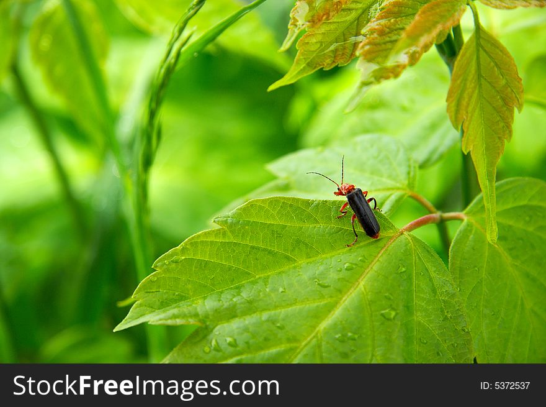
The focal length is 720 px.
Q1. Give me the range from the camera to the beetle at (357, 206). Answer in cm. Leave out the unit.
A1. 15.3

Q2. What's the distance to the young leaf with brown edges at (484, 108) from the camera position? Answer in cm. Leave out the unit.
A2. 14.2

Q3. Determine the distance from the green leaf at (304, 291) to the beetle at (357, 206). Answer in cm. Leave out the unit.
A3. 2.2

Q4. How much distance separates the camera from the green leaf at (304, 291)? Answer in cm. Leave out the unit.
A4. 14.4

